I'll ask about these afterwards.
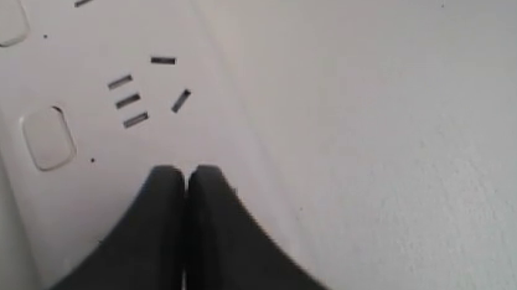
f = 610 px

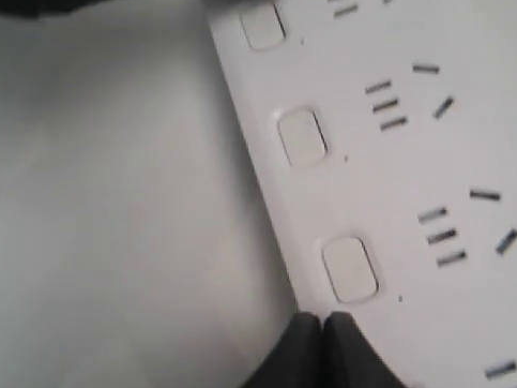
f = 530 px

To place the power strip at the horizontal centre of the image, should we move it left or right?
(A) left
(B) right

A

